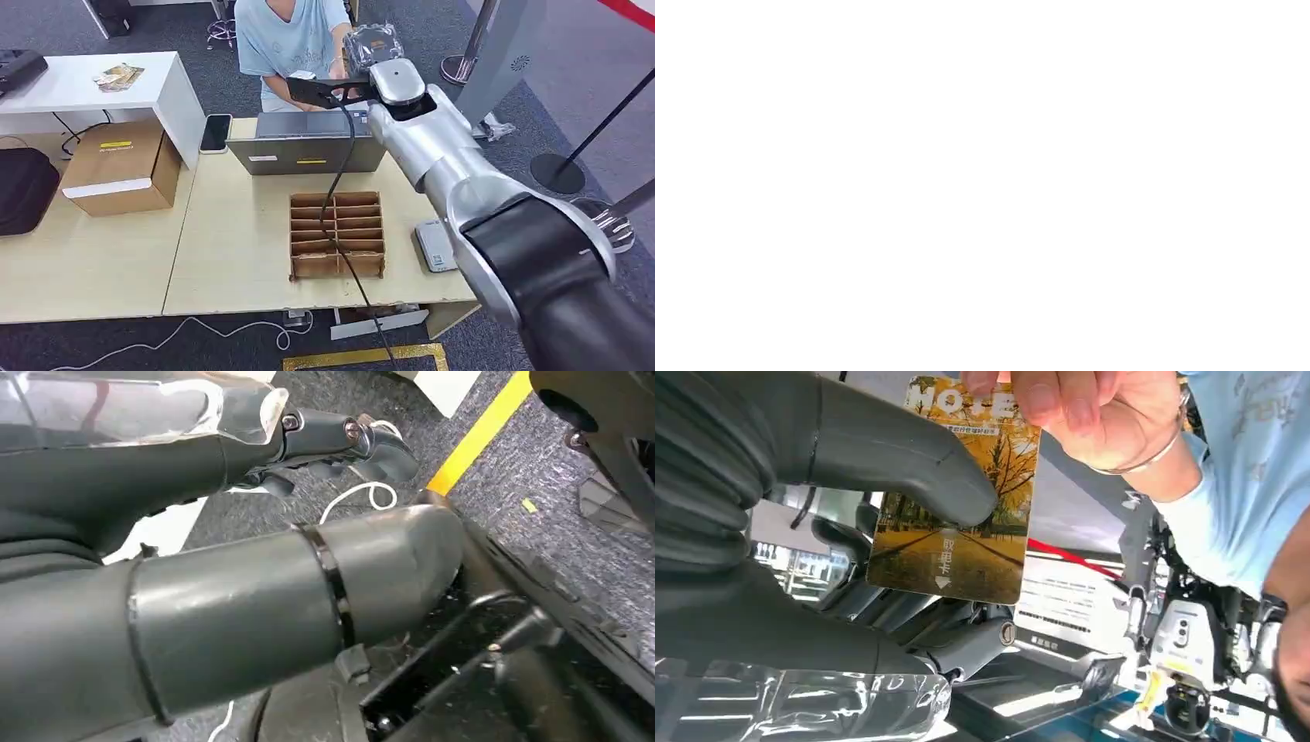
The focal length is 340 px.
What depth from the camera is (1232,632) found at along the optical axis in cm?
160.5

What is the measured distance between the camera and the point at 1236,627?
159.9cm

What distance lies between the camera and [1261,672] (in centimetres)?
146.4

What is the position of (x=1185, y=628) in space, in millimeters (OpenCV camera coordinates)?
(996, 353, 1643)

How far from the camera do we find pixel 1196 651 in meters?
1.58

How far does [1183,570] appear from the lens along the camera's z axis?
1.81 meters

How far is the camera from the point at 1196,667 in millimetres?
1572

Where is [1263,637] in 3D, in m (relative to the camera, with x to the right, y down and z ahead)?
(1.249, 0.361, 1.481)

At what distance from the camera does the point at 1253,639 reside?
154.8cm

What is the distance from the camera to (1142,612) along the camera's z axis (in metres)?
1.91

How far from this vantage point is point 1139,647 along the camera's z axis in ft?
6.14
